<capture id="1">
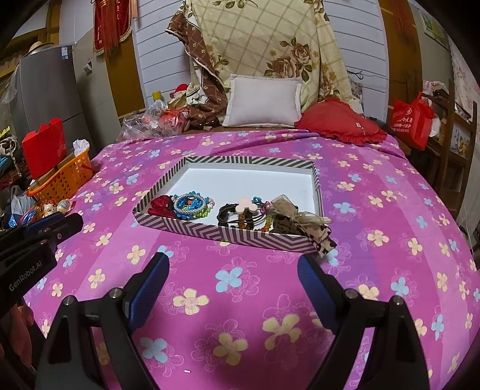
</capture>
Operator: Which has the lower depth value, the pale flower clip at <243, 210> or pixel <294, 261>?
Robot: pixel <294, 261>
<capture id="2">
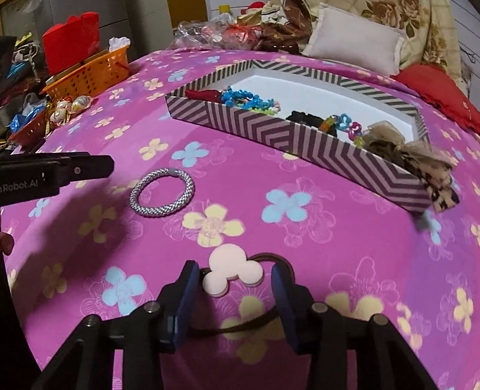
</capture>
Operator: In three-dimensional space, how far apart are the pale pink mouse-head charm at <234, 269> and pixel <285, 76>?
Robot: 0.368 m
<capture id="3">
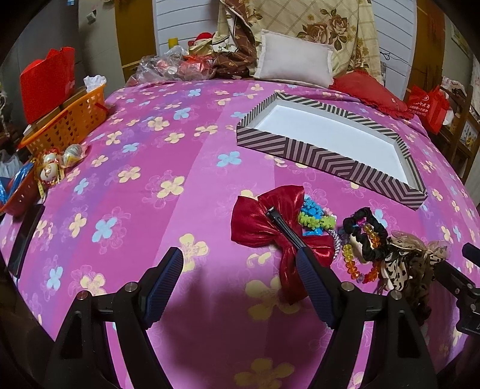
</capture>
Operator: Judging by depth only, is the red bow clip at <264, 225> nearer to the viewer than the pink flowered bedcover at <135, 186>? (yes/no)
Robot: yes
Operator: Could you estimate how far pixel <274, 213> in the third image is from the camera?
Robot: 0.153 m
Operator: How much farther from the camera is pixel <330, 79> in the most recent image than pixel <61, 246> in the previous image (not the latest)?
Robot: 0.556 m
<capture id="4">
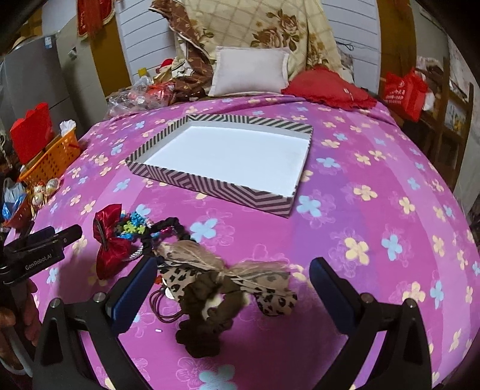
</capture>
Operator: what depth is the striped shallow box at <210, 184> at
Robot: 0.246 m
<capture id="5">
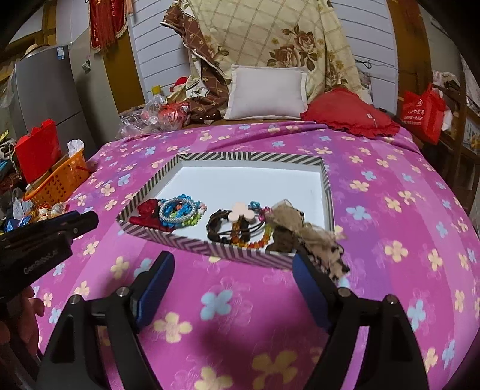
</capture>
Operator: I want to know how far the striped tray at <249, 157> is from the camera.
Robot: 0.367 m
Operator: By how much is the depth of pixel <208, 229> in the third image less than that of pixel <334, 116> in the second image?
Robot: 0.032 m
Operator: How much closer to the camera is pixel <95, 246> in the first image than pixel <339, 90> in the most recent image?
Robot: 0.361 m
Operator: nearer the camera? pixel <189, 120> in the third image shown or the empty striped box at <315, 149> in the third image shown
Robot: the empty striped box at <315, 149> in the third image shown
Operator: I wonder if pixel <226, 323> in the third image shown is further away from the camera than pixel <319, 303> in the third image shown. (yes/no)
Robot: yes
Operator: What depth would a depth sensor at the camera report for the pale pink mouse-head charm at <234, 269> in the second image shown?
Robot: 0.122 m
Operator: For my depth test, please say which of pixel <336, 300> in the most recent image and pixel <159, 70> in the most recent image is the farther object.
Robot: pixel <159, 70> in the most recent image
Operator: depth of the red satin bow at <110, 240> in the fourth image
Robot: 0.200 m
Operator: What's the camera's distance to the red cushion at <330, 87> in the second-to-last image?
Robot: 0.525 m
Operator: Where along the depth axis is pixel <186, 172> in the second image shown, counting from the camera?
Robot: 0.193 m
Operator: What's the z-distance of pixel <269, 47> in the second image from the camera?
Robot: 0.763 m
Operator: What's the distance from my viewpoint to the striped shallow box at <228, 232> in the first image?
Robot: 0.257 m
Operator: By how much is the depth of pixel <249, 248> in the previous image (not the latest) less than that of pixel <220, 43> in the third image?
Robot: 0.513 m
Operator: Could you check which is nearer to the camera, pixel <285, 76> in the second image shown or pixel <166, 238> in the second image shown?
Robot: pixel <166, 238> in the second image shown
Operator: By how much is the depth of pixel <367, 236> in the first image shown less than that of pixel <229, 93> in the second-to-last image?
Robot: 0.560 m
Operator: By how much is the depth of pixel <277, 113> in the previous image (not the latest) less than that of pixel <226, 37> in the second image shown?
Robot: 0.294 m
